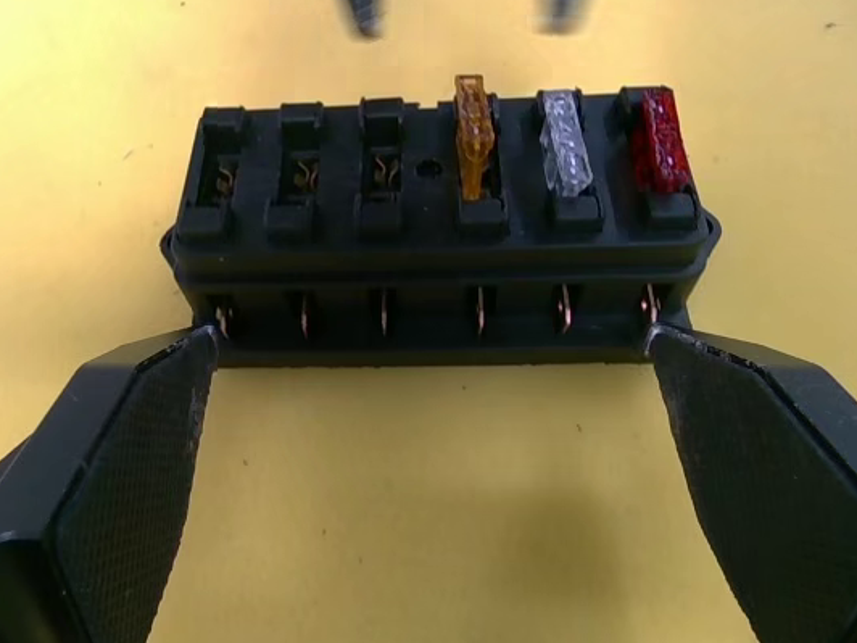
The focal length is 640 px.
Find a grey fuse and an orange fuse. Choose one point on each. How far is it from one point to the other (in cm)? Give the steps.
Grey fuse: pixel (563, 147), depth ≈ 10.5 cm
Orange fuse: pixel (474, 136), depth ≈ 10.4 cm
Offset across the image ≈ 1.5 cm
Depth offset = 10.5 − 10.4 = 0.1 cm
Total distance = √(offset across the image² + depth offset²) = √(1.5² + 0.1²) = 1.5 cm
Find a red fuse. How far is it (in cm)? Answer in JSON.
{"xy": [658, 139], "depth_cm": 10.3}
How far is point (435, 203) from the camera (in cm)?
10.9
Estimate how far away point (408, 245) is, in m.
0.105
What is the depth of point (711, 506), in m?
0.082
